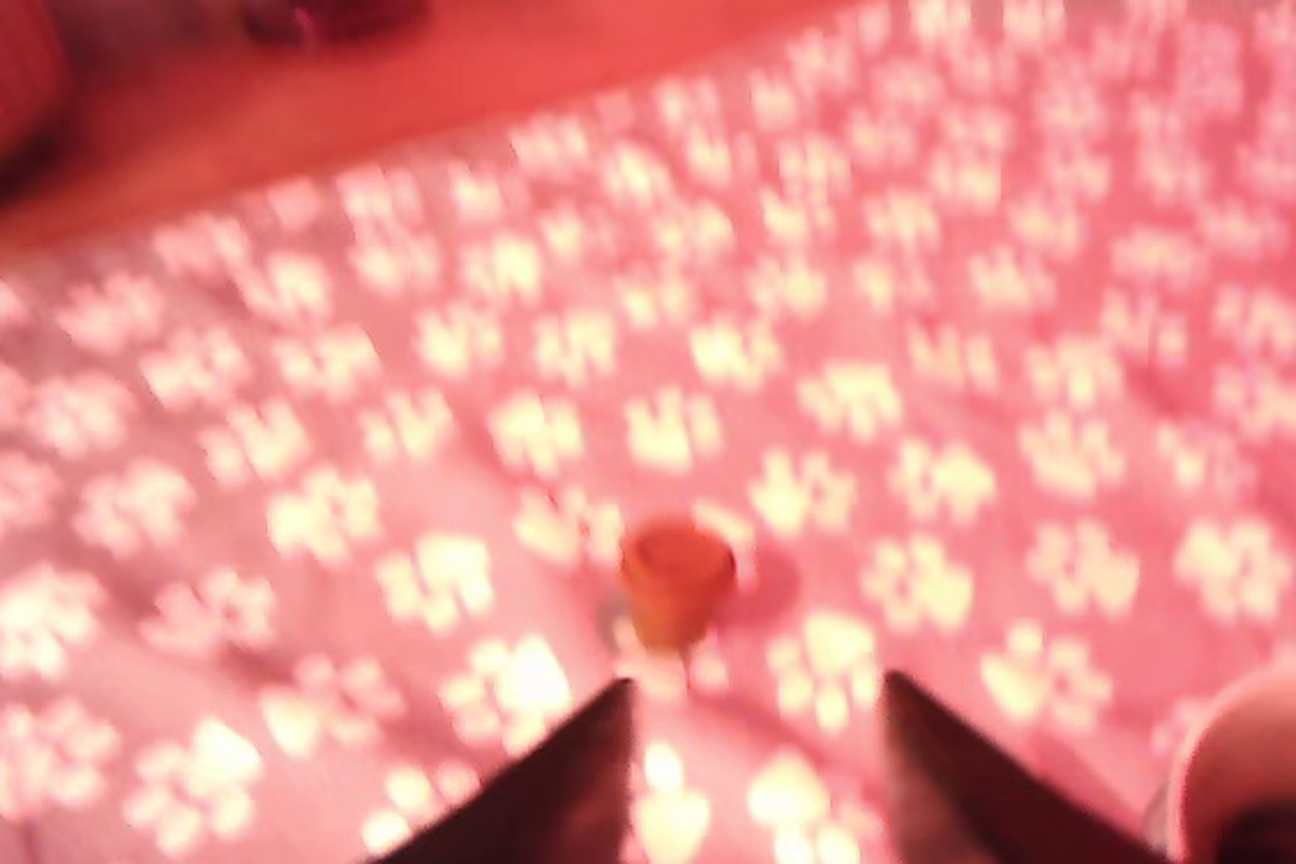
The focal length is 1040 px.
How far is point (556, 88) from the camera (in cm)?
48.7
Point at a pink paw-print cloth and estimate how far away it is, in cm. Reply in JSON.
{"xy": [1078, 376], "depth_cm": 35.4}
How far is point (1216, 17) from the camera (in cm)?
52.3
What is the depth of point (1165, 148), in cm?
45.0
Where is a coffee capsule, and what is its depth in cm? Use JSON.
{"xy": [674, 577], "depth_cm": 25.9}
